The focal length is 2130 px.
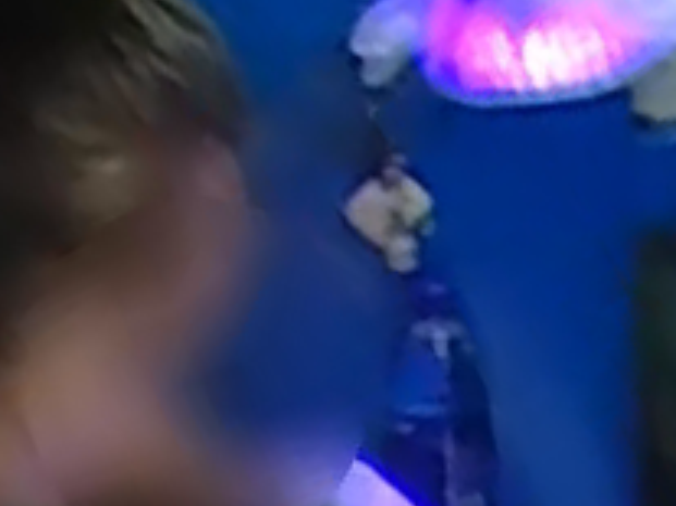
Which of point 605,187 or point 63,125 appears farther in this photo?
point 605,187

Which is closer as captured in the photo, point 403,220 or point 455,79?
point 455,79

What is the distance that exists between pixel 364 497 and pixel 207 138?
28.8 centimetres

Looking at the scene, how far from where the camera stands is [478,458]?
1432 millimetres

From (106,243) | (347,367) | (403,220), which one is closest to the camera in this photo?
(106,243)

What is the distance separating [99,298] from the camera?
82.7cm

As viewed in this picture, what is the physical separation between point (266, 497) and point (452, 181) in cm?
28.4

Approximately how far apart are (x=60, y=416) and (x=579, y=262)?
25.10 inches

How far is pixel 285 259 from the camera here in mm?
1046

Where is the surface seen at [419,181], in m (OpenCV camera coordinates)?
(0.052, -0.046, 1.364)

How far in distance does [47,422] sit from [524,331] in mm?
634

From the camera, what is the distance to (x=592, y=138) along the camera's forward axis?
1.395 metres

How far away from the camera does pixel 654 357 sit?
1506 millimetres

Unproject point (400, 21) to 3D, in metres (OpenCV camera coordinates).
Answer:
(0.026, -0.097, 0.898)

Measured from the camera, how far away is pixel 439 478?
143.9 cm

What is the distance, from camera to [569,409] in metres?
1.504

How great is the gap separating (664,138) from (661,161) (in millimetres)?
19

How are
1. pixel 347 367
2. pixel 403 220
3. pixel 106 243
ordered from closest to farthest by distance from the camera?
pixel 106 243
pixel 347 367
pixel 403 220

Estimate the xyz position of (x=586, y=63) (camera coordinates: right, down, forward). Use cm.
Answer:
(9.6, -7.4, 83.8)

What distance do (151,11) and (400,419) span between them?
622mm

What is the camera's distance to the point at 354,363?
113.1 centimetres

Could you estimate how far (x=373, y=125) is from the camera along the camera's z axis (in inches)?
54.10
